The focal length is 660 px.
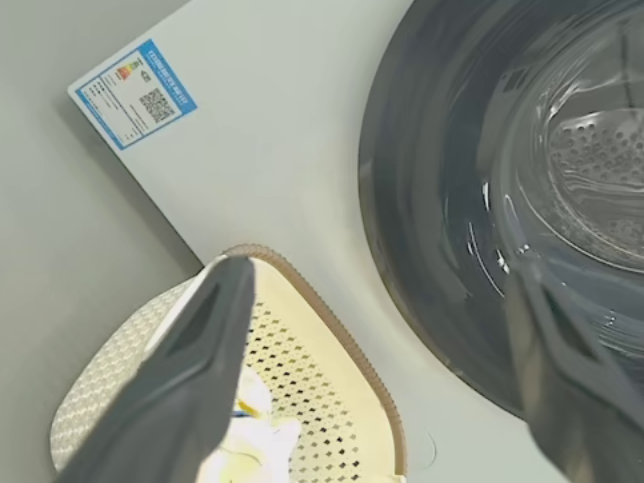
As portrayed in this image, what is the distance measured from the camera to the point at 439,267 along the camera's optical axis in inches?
20.81

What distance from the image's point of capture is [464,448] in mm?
641

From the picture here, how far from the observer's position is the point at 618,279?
54.5 cm

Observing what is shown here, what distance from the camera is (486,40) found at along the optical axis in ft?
1.40

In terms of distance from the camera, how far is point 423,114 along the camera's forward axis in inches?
18.39

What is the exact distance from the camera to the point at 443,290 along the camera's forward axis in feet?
1.76

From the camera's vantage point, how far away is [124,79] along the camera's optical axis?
509 millimetres

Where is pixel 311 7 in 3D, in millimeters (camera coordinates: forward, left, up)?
(436, 8, 160)

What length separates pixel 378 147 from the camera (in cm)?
47.4

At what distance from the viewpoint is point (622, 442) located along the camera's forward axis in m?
0.07

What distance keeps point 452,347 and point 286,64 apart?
0.27 metres

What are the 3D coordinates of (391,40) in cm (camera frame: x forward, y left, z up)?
(43.0, -4.7, 13.6)

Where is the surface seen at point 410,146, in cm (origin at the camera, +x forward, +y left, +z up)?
(48.1, -6.6, 7.1)

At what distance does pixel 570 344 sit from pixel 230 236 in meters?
0.51
